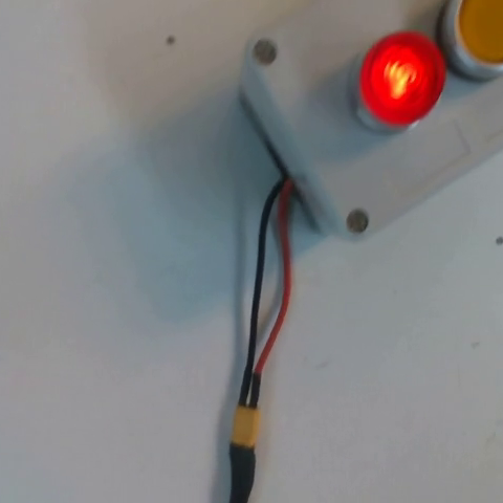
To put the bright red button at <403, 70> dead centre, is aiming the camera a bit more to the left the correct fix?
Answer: no
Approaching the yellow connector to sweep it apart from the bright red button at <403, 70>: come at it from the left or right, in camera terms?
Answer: right
